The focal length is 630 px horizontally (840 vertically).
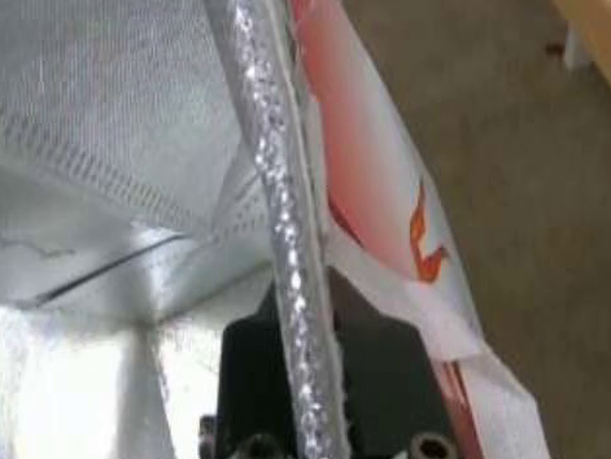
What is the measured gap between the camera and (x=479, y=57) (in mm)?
1342

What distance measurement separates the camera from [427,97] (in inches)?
51.16

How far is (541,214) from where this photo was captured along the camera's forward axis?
1133 mm

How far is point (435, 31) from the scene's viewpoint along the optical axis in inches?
54.99

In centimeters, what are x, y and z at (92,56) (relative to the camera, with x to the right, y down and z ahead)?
(-5.8, -3.5, 16.9)

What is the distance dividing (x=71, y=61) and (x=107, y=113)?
18mm

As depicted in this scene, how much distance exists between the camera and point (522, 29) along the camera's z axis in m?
1.373

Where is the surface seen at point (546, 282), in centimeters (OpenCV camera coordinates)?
(39.2, 6.8, 106.3)

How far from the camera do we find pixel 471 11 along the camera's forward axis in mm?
1418

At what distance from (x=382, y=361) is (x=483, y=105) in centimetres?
122.3

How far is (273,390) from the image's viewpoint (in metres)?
0.111

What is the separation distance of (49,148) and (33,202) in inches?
1.02

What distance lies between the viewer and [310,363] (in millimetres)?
95

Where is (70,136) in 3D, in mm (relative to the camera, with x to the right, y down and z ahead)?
(-70, -20, 181)

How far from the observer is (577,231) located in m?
1.111
